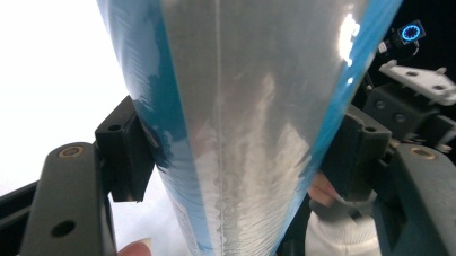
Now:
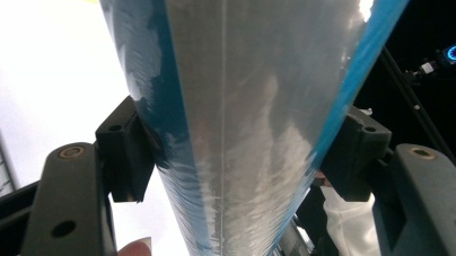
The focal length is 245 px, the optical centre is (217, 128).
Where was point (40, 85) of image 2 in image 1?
out of view
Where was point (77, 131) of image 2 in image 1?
out of view
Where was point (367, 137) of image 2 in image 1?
on the gripper
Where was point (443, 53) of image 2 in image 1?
[397, 32]
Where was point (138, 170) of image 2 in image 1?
on the gripper
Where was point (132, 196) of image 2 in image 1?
on the gripper
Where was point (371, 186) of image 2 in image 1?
on the gripper
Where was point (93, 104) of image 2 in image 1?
out of view
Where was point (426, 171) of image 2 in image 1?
on the gripper
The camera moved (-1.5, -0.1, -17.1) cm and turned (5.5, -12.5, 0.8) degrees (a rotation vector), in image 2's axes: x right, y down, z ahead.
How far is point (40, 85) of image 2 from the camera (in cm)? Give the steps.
Match in image 1: out of view, so can't triangulate
Depth ≈ 26.5 cm
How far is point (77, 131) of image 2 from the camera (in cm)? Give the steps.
Match in image 1: out of view, so can't triangulate
Depth ≈ 27.4 cm
